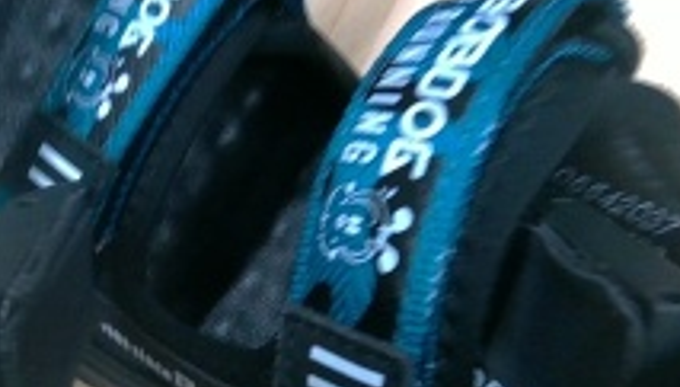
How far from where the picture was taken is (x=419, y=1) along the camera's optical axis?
17.3 cm

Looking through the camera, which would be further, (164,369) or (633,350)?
(164,369)

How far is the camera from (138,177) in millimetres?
95

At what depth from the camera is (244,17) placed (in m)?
0.104

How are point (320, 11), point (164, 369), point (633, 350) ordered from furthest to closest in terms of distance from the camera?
point (320, 11), point (164, 369), point (633, 350)

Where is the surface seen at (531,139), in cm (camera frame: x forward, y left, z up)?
(8.3, -2.1, 0.6)

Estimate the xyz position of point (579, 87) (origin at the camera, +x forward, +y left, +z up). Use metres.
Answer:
(0.089, -0.028, 0.012)

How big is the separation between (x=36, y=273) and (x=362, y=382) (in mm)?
39

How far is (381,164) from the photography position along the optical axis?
82mm

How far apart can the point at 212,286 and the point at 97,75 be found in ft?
0.159

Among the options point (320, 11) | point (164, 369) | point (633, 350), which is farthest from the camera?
point (320, 11)

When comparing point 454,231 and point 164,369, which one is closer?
point 454,231

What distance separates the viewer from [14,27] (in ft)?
0.450

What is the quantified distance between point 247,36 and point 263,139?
29 millimetres

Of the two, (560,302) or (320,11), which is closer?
(560,302)

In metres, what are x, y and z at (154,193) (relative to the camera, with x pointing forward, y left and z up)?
(0.097, 0.027, 0.000)

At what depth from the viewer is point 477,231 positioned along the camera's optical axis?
0.258 feet

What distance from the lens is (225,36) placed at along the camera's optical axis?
102mm

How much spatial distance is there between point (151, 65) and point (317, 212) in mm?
34

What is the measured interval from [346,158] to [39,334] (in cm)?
4.1

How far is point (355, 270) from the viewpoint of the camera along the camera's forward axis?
0.080 meters

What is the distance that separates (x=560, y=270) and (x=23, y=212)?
66 mm

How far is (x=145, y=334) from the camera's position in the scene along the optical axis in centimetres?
10.2
